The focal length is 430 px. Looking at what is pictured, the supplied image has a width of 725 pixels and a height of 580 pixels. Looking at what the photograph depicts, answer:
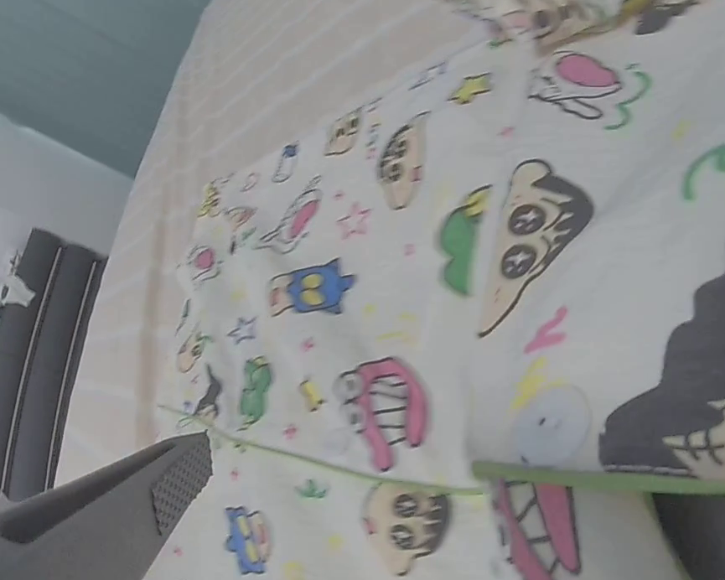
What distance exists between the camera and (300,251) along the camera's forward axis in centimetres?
28.0

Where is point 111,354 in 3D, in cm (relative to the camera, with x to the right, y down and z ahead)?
(-34.0, 9.4, 55.4)

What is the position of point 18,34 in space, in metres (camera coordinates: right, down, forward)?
(-1.447, -0.972, 1.324)

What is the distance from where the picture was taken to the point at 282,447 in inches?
9.11

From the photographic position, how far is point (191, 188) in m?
0.509

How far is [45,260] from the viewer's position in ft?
5.933

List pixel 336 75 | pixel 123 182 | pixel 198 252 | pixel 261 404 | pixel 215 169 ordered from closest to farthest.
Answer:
pixel 261 404, pixel 336 75, pixel 198 252, pixel 215 169, pixel 123 182

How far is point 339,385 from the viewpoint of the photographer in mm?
217

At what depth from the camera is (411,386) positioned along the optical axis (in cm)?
18.6

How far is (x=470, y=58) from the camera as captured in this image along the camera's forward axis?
0.228 m

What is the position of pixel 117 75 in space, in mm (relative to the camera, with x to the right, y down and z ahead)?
(-1063, -870, 1573)

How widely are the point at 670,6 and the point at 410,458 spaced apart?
0.205 metres

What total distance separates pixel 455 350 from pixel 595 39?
0.451 feet

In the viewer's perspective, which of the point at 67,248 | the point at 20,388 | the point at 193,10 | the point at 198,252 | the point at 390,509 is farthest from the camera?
the point at 67,248

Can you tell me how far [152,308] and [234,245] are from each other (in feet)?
0.617

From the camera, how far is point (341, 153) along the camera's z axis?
0.924ft

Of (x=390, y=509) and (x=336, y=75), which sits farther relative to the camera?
(x=336, y=75)

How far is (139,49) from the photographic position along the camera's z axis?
1466mm

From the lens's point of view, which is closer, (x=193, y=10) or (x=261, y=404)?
(x=261, y=404)

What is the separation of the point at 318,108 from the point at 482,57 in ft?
0.540

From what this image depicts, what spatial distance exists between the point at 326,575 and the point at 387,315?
0.129m

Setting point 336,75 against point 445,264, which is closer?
point 445,264

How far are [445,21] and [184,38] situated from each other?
158.9 centimetres
